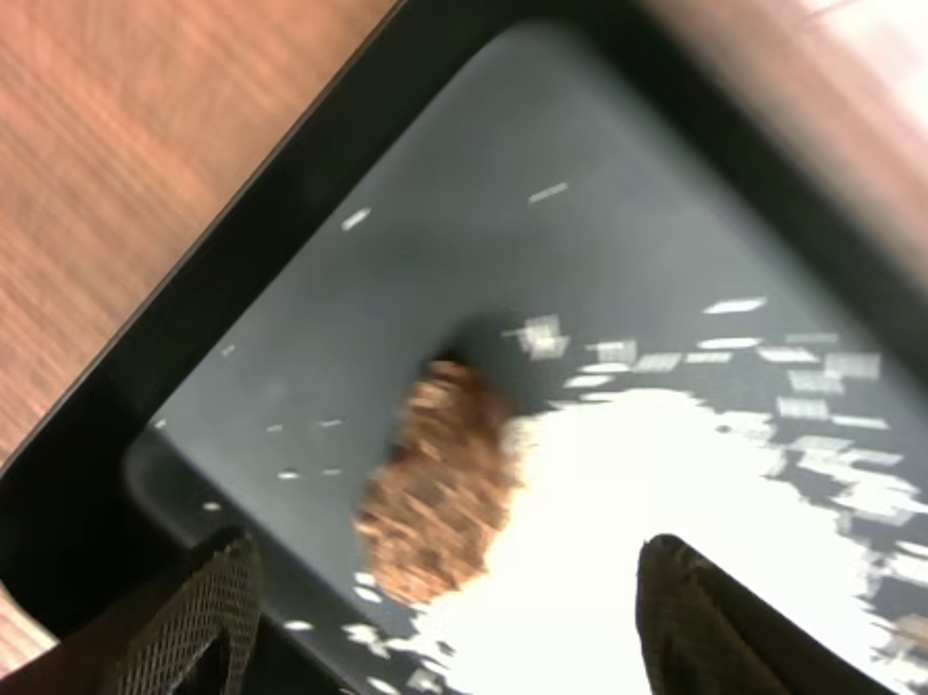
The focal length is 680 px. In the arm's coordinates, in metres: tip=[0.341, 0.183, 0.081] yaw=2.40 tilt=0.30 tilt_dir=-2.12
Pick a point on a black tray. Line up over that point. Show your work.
Black tray: pixel (100, 498)
Spot straight below the gripper: (464, 416)
Error right in the picture ≈ -0.100 m
Error up in the picture ≈ -0.029 m
Picture right, in the arm's axes = (cos(yaw), sin(yaw)) = (cos(2.40), sin(2.40)) = (-0.737, 0.675)
Picture up, in the arm's axes = (-sin(yaw), cos(yaw)) = (-0.675, -0.737)
Move = error right × picture right + error up × picture up = -0.100 × (-0.737, 0.675) + (-0.029) × (-0.675, -0.737) = (0.093, -0.046) m
Target = tip + move = (0.341, 0.183) + (0.093, -0.046) = (0.434, 0.137) m
Distance to move = √(0.093² + (-0.046)²) = 0.104 m
Already lined up (within 0.02 m)? 0.104 ≥ 0.02, so no
